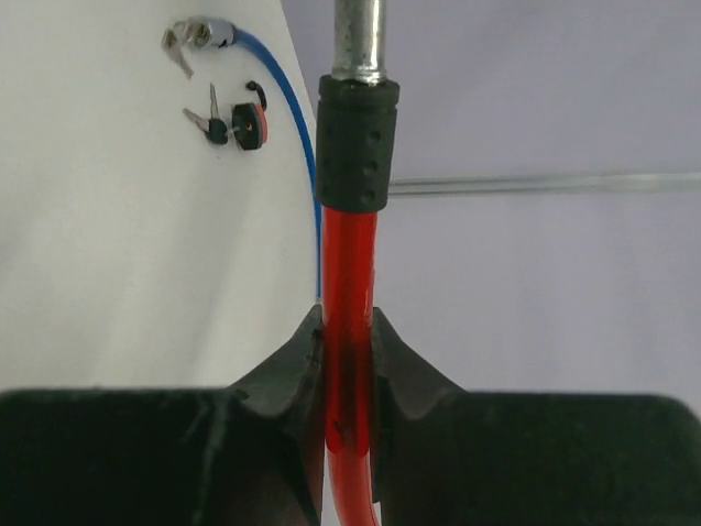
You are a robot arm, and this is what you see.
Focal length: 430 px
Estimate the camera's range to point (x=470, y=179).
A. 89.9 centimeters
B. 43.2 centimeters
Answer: A.
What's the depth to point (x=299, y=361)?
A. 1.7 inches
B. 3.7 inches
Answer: B.
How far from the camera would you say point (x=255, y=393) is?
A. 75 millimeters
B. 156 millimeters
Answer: A.
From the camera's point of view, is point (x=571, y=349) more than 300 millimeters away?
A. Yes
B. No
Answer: A.
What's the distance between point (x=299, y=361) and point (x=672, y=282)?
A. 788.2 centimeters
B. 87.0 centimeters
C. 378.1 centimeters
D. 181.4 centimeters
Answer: B.
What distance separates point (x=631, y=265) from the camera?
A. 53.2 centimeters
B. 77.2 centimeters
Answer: B.
